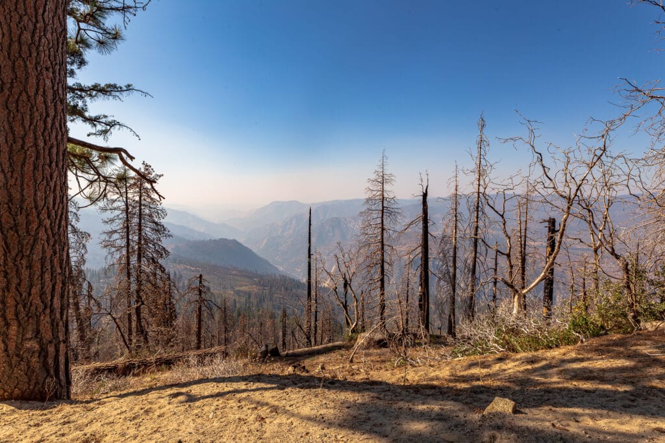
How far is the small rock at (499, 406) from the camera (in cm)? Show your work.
Edges: (484, 409), (516, 409)
Physical size ≈ 33.8 cm
Size in pixels = 516 - 484 = 32 px
Focal length ≈ 280 px
Distance from the camera = focal length · physical size / size in pixels = 280 · 33.8 / 32 = 295.8 cm
